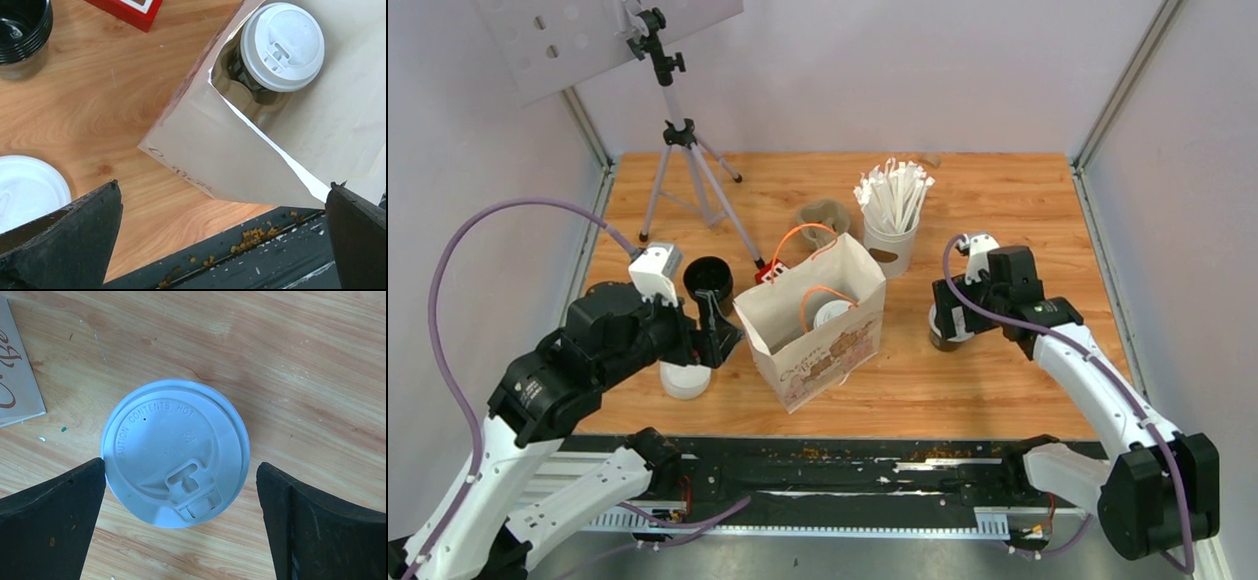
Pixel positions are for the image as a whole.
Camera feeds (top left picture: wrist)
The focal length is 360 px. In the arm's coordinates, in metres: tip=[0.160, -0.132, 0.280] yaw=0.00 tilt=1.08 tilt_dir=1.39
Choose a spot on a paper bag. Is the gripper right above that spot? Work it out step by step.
Paper bag: at (366, 71)
Going straight down, the gripper lands at: (141, 198)
Offset right in the image ≈ 0.151 m
Offset up in the image ≈ 0.104 m
Image right, in the arm's axes = (cos(yaw), sin(yaw)) = (cos(0.00), sin(0.00)) = (1.000, 0.000)
Image up, in the arm's axes = (-sin(yaw), cos(yaw)) = (0.000, 1.000)
Move = offset right × image right + offset up × image up = 0.151 × (1.000, 0.000) + 0.104 × (0.000, 1.000) = (0.151, 0.104) m
New position = tip + move = (0.160, -0.132) + (0.151, 0.104) = (0.311, -0.028) m
Length of the move = √(0.151² + 0.104²) = 0.183 m
Lined up (within 0.02 m)? 0.183 ≥ 0.02, so no
